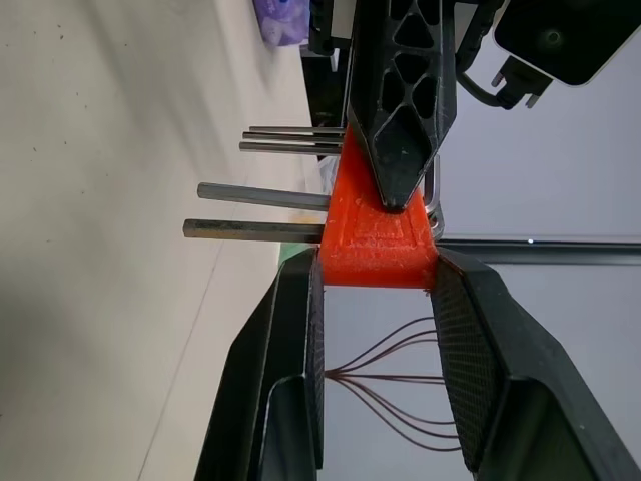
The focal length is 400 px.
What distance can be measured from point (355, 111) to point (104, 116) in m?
0.130

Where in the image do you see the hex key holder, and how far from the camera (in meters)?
(380, 233), 0.094 meters

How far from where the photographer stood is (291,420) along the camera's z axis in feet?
0.201

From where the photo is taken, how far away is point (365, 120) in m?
0.100

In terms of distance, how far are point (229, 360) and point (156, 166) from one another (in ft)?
0.590

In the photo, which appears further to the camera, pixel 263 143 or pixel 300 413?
pixel 263 143

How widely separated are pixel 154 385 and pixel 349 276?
175 millimetres

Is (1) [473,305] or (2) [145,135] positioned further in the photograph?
(2) [145,135]

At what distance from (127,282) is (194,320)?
8.1 cm

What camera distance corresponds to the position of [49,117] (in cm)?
14.6

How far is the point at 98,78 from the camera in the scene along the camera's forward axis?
0.172m

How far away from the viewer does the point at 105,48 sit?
0.575 ft

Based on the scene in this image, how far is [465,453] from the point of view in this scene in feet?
0.237

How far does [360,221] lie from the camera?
0.096 m

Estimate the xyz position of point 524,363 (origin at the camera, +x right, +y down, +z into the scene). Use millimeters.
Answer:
(32, 19, 60)

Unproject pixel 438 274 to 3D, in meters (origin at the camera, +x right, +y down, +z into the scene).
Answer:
(0.028, 0.008, 0.089)

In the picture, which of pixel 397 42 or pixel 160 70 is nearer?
pixel 397 42

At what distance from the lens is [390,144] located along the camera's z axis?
0.327 feet
